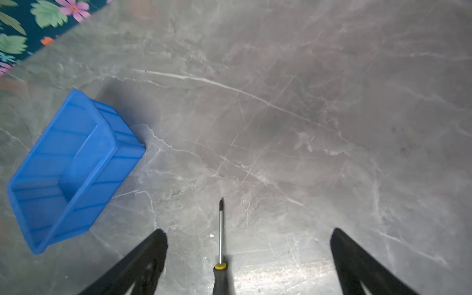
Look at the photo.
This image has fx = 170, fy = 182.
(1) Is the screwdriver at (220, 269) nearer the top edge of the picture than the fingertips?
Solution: No
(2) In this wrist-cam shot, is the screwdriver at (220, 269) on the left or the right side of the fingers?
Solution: Left
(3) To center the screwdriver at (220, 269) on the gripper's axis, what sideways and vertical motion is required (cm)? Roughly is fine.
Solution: 3 centimeters to the left; 14 centimeters down
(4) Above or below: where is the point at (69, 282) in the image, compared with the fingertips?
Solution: Below
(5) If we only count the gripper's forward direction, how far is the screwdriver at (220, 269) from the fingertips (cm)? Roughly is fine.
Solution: About 6 centimeters
